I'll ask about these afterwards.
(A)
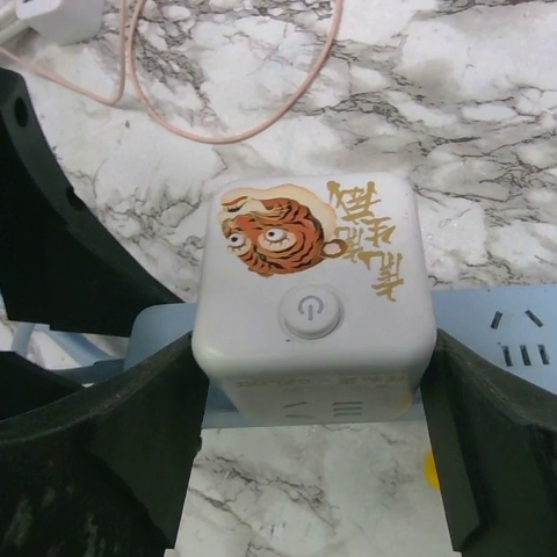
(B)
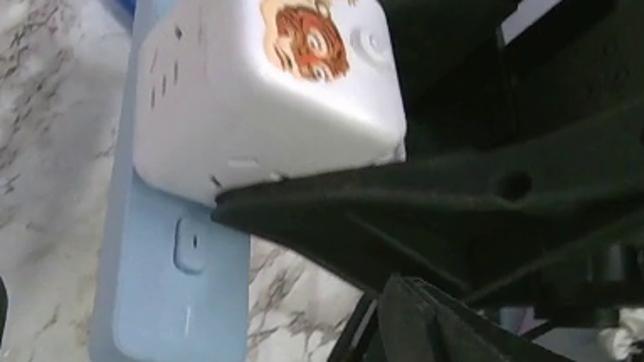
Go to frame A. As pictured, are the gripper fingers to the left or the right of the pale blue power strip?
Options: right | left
left
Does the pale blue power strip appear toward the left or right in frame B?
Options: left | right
left
